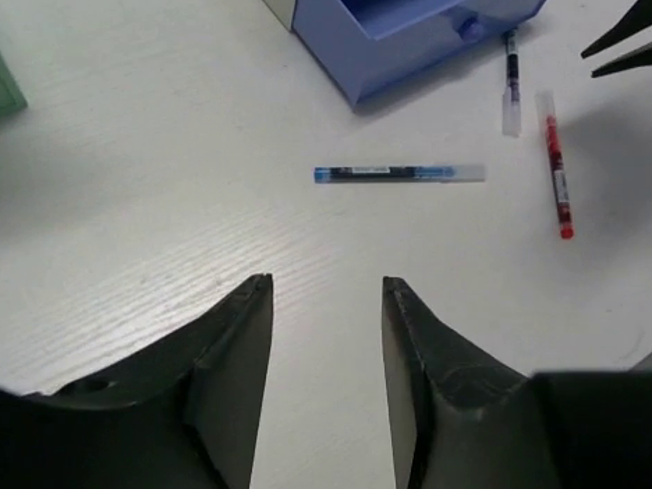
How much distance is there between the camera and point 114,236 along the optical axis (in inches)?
14.62

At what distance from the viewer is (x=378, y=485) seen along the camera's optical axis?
0.35 metres

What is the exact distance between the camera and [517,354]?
0.40 meters

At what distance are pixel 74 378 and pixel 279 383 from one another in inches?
4.89

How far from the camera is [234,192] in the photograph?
398 millimetres

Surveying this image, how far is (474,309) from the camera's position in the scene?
402 mm

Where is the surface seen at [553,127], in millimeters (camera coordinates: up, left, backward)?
(103, -200, -470)

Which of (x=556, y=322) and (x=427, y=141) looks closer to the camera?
(x=556, y=322)

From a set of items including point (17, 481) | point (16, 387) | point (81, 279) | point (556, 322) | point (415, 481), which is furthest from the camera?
point (556, 322)

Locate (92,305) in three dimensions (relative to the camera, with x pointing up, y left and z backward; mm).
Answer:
(-39, 148, -353)

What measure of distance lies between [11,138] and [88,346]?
0.16 m

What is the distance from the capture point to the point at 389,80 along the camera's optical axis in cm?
43.8

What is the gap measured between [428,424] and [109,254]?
0.34 m

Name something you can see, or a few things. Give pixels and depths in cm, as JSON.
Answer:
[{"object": "blue pen", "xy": [397, 174], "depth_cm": 42.3}]

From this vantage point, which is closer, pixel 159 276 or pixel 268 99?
pixel 159 276

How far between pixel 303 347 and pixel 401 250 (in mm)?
104

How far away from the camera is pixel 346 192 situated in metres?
0.41

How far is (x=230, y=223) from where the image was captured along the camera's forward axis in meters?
0.39
